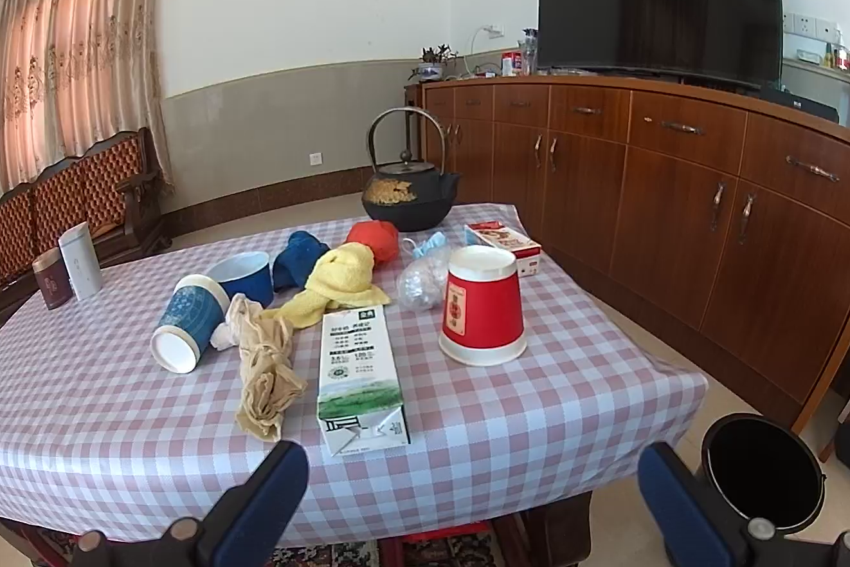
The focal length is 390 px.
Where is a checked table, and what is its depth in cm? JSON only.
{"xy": [545, 408], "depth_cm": 27.8}
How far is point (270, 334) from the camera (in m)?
0.319
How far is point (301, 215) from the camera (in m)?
2.259
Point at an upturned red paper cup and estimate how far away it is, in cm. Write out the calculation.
Location: (482, 306)
Edges: (480, 366), (489, 246)
Apparent size = sqrt((489 - 480)^2 + (366 - 246)^2) = 120 px
Physical size ≈ 9.6 cm
Depth = focal length * physical size / apparent size = 390 * 9.6 / 120 = 31.2 cm
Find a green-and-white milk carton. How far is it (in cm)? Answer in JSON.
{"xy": [360, 383], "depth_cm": 24.2}
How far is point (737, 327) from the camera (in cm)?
86.3
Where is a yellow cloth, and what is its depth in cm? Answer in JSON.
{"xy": [346, 283], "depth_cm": 37.9}
